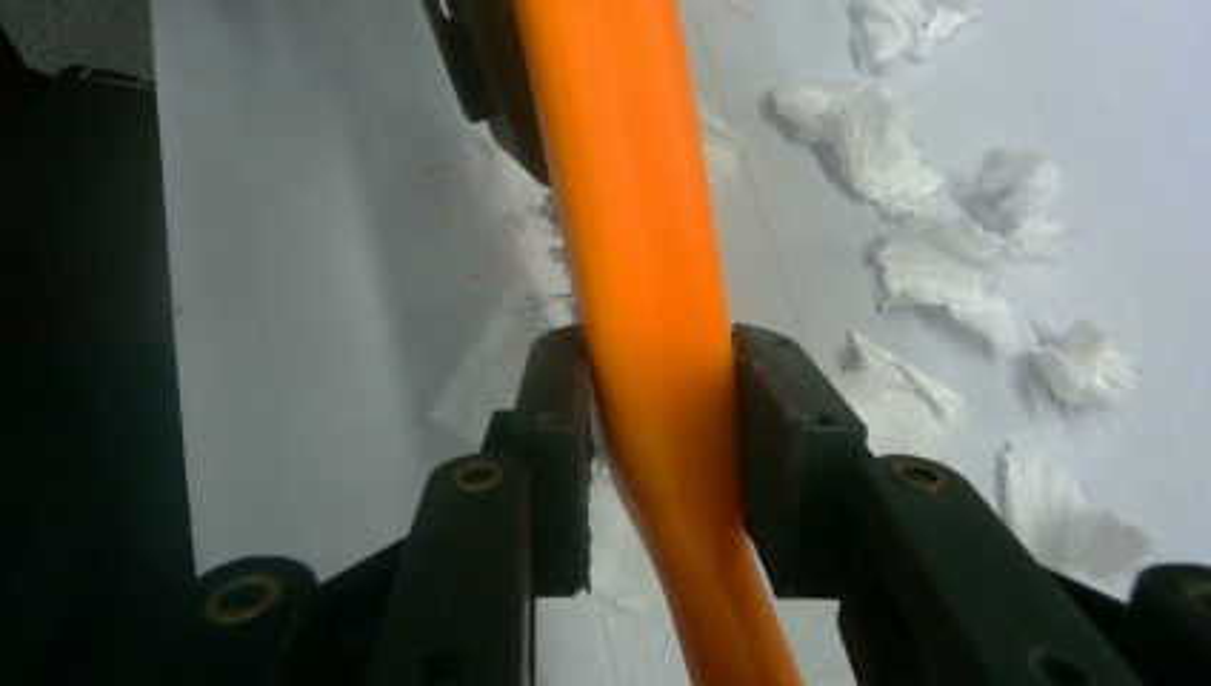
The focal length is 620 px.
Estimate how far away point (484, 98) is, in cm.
12.3
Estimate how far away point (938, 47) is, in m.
0.27
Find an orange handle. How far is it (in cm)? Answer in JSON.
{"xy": [604, 44], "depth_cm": 8.1}
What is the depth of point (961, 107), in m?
0.26
